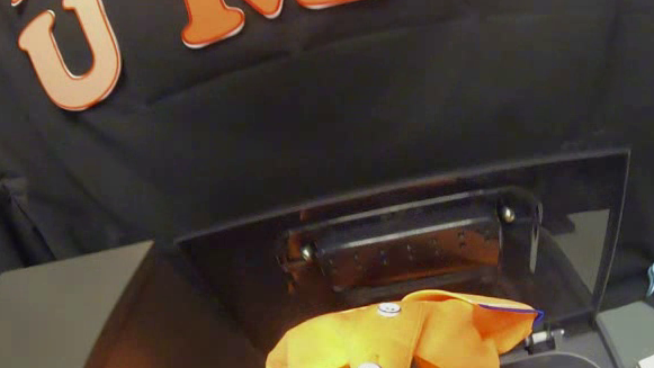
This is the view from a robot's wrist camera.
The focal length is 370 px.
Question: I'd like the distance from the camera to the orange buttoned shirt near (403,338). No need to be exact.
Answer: Roughly 5 inches

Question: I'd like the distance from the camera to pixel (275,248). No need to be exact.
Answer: Roughly 12 inches

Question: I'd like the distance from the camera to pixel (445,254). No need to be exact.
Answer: Roughly 11 inches

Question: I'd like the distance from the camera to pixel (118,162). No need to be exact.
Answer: Roughly 31 inches

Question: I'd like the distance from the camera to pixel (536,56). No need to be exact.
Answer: Roughly 23 inches

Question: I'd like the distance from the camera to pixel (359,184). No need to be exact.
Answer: Roughly 29 inches

